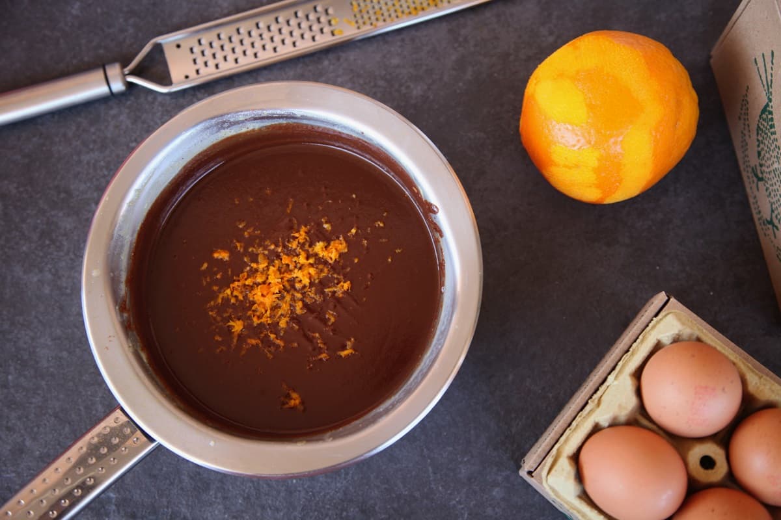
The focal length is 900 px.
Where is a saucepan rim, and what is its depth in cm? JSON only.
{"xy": [172, 156], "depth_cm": 42.2}
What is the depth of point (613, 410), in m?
0.41
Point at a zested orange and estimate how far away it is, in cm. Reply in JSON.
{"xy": [608, 116], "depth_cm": 40.7}
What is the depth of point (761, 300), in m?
0.46
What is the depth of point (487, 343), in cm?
46.1
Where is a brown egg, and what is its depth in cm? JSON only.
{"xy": [690, 389], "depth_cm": 38.7}
